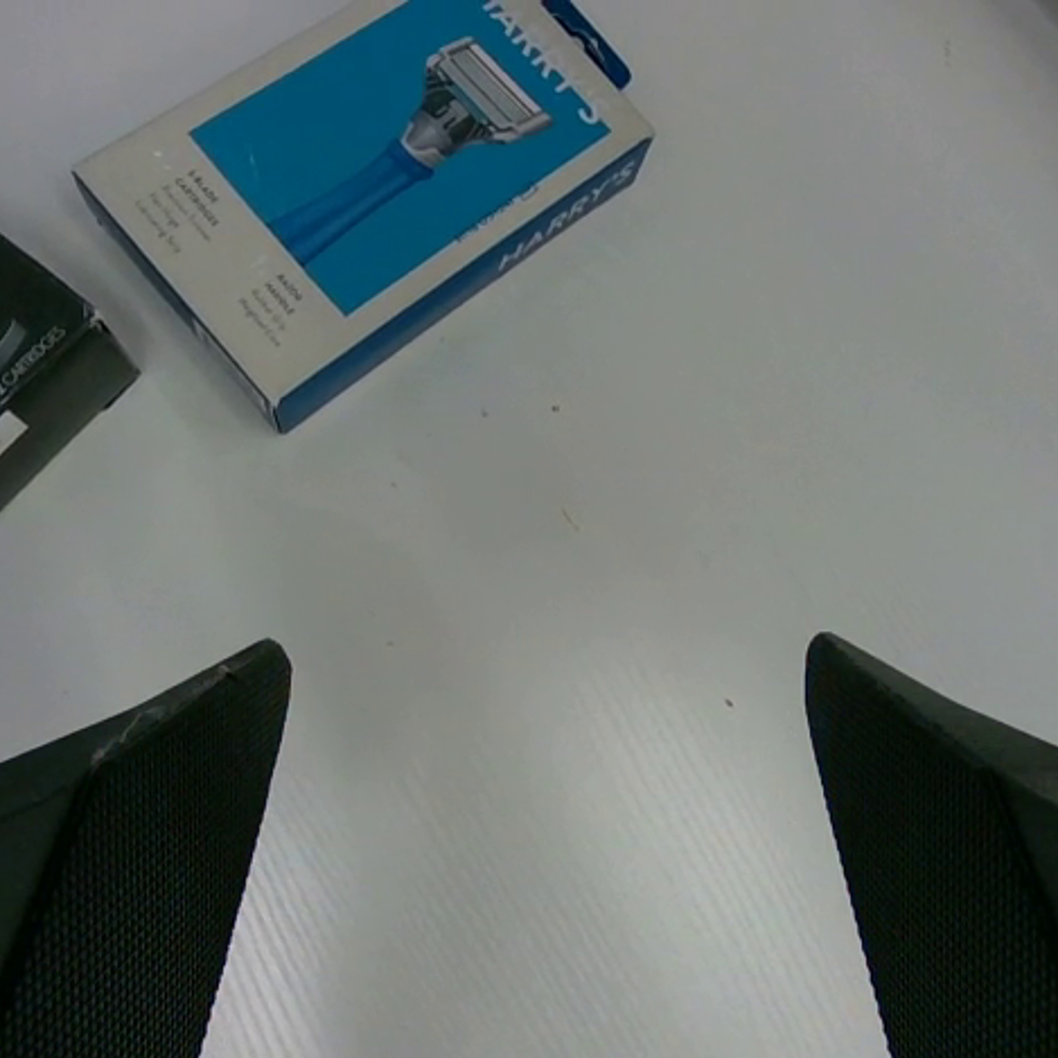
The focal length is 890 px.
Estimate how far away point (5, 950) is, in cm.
7.2
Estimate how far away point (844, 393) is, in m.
0.389
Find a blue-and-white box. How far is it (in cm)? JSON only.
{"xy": [325, 201], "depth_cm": 32.2}
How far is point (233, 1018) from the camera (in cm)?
29.8
